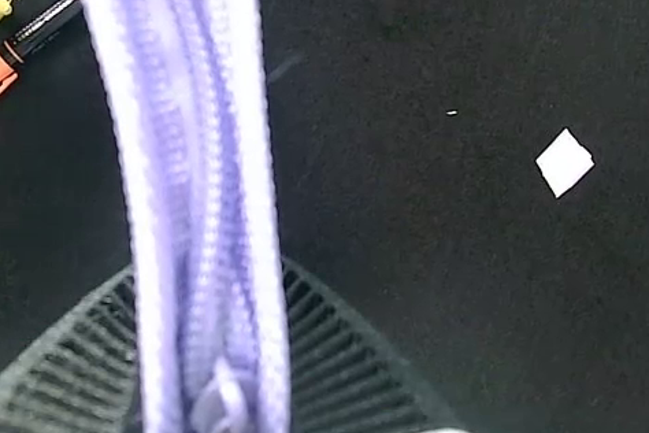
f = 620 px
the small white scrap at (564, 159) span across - 0.023 m
